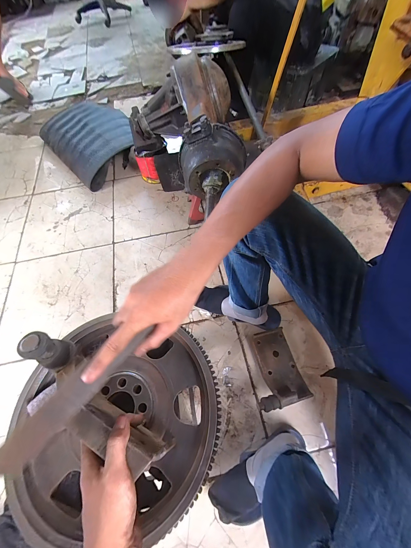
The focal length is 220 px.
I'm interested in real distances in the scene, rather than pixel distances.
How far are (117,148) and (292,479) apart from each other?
1.295 metres

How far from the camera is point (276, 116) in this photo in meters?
0.998

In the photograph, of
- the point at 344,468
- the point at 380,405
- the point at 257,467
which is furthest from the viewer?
the point at 257,467

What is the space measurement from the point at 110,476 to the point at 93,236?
895 mm

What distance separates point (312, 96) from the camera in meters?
1.238

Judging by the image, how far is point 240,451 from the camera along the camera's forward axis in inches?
22.19

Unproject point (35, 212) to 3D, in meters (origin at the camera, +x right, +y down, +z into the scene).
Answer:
(-0.789, -0.286, 1.002)

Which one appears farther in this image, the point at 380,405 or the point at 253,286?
the point at 253,286

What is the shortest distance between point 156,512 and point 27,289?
848 millimetres

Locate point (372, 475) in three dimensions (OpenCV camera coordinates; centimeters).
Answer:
(19.3, 23.4, 25.0)

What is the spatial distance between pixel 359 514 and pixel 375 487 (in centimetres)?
3.3

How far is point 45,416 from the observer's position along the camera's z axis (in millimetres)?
209

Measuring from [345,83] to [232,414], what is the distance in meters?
1.782

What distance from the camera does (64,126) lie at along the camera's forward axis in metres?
1.141

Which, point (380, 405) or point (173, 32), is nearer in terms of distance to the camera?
point (380, 405)

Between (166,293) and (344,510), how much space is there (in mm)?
309

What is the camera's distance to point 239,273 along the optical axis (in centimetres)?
50.8

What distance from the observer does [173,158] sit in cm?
93.4

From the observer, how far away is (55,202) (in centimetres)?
102.9

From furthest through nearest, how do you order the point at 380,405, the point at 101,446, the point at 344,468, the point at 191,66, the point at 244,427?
the point at 191,66 > the point at 244,427 > the point at 380,405 > the point at 344,468 > the point at 101,446

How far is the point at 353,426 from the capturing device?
1.032 ft

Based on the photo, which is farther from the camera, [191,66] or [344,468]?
[191,66]

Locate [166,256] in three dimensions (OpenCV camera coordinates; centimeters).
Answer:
(-15.6, -6.9, 86.4)
